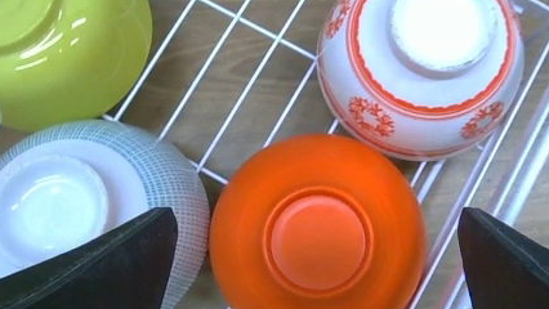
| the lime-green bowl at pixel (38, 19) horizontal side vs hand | left |
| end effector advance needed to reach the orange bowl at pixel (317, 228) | 3.3 cm |
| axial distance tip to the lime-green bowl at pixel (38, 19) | 11.6 cm |
